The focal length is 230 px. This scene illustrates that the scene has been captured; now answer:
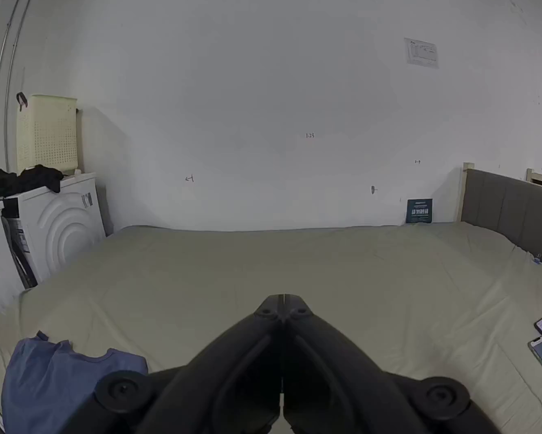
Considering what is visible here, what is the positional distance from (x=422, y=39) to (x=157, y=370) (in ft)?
5.805

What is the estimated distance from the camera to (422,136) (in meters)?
1.030

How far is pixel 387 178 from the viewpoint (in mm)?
1116

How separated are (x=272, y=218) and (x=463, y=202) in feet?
3.659

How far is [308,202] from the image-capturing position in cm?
118.1

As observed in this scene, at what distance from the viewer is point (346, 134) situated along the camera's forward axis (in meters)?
1.065

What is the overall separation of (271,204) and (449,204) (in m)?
1.085

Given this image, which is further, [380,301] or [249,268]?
[249,268]

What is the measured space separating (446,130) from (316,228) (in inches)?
37.44

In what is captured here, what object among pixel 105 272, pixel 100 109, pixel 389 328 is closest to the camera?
pixel 389 328

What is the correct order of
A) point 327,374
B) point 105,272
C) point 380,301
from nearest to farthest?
point 327,374, point 380,301, point 105,272

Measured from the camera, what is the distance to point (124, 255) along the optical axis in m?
0.862

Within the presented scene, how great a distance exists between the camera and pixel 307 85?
1.004 meters

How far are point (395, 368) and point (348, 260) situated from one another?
47.0 centimetres

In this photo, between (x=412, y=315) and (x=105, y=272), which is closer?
(x=412, y=315)

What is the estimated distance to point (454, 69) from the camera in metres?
0.878

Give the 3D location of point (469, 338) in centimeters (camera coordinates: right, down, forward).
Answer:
(45.9, 30.2, 36.2)

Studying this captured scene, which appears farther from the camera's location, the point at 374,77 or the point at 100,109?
the point at 100,109

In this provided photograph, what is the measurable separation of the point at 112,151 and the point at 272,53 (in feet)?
3.541

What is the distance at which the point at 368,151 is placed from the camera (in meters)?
1.081

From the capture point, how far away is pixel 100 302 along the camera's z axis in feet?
1.829

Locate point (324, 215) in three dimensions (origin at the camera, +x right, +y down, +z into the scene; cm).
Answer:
(28.0, -0.4, 119.7)

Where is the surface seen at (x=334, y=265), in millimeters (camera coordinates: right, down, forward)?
(220, 170, 774)
